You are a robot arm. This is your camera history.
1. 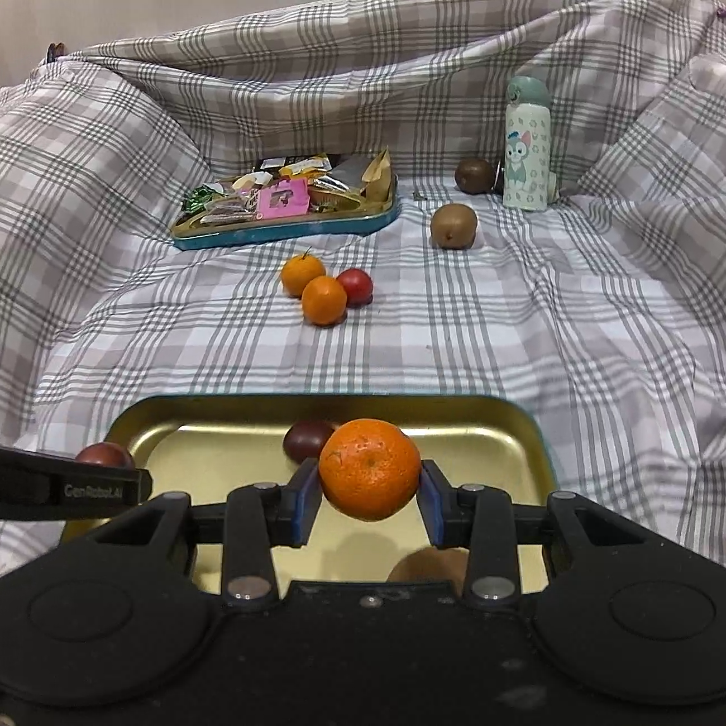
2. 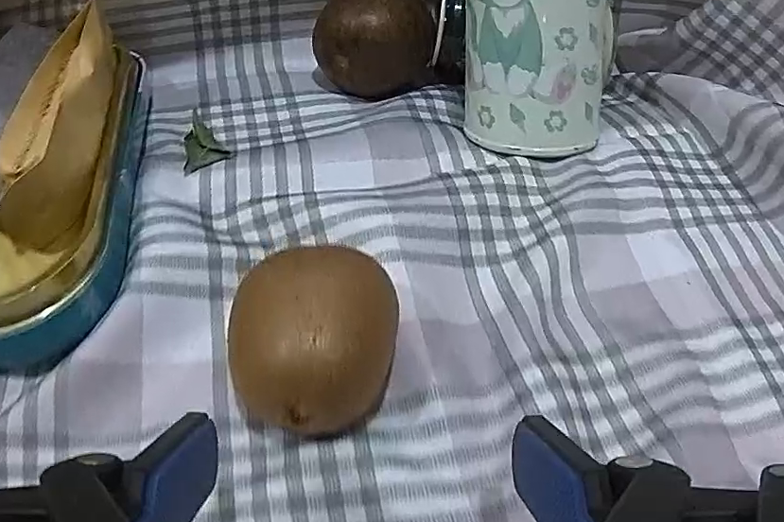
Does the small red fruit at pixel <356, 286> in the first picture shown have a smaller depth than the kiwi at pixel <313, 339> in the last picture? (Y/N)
N
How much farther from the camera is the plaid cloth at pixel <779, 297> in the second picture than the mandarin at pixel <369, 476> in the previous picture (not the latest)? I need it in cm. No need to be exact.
13 cm
